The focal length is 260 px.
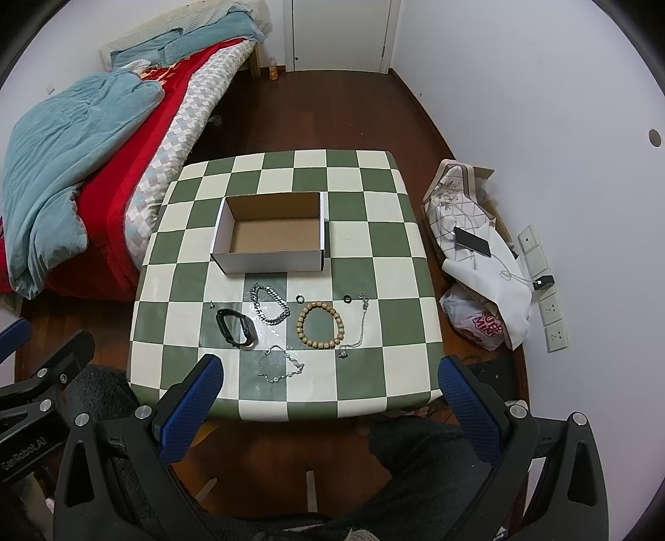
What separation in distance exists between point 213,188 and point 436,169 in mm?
1194

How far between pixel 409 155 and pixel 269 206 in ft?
3.722

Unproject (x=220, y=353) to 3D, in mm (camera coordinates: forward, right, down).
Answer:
(385, -182, 116)

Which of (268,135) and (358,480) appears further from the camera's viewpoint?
(268,135)

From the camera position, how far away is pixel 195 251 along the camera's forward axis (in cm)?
45.9

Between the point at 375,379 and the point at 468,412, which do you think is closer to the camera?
the point at 468,412

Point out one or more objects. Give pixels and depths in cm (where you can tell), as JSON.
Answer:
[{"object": "fine silver chain", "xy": [279, 366]}, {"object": "phone", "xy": [471, 241], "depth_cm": 78.8}, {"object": "green-and-cream checked table", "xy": [374, 249], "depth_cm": 47.4}, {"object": "black wristband", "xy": [235, 327], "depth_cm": 40.5}, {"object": "thick silver chain", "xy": [270, 306]}, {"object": "thin silver necklace", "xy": [361, 335]}]

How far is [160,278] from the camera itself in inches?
16.98

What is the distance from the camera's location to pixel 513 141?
2.278 feet

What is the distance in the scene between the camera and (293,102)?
147.1cm

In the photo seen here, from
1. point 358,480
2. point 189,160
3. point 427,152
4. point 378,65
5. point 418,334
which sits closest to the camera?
point 418,334

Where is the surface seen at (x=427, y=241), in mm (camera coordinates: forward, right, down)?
(1028, 409, -176)

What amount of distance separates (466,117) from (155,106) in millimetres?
1405

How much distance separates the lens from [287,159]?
56.8 centimetres

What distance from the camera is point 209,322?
1.327 feet

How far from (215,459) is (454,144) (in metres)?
1.807

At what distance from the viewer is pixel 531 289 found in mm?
671

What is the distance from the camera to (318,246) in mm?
468
